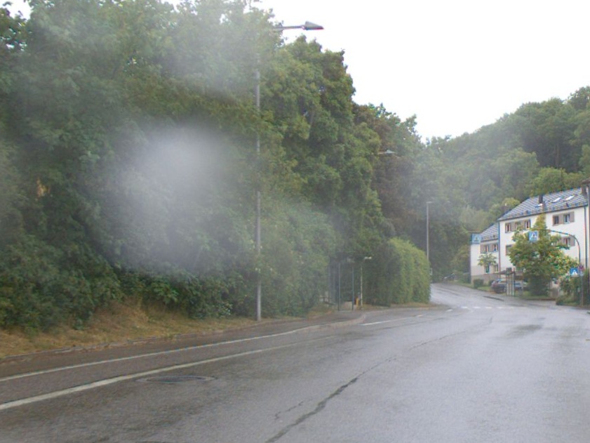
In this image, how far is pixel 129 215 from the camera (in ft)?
74.9

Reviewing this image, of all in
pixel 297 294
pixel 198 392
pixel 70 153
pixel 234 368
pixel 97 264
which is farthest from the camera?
pixel 297 294

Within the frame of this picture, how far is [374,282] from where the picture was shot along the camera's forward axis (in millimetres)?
65477

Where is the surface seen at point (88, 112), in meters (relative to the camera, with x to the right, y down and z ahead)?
(-3.90, -1.96, 22.40)

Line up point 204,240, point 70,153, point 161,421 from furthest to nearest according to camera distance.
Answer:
1. point 204,240
2. point 70,153
3. point 161,421

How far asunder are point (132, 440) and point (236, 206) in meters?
19.7

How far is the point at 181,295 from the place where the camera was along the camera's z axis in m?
28.7

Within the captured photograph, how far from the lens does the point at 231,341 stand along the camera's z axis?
987 inches

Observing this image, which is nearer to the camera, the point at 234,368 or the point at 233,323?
the point at 234,368

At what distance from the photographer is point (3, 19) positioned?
69.8ft

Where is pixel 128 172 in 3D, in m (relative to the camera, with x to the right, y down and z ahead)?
(-3.38, -0.94, 23.85)

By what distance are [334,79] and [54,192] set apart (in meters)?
24.2

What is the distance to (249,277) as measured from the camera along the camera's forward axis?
32928mm

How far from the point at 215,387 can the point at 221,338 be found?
1133 centimetres

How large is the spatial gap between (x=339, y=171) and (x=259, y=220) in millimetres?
11402

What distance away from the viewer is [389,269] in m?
69.1

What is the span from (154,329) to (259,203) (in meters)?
5.28

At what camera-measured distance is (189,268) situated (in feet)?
94.4

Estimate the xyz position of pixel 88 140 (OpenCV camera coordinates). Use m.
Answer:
(-3.74, -1.40, 21.43)

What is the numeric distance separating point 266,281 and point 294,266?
0.94 meters

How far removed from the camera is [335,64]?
44069mm

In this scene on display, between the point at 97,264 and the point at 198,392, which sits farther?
the point at 97,264

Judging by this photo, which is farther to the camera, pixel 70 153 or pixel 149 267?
pixel 149 267
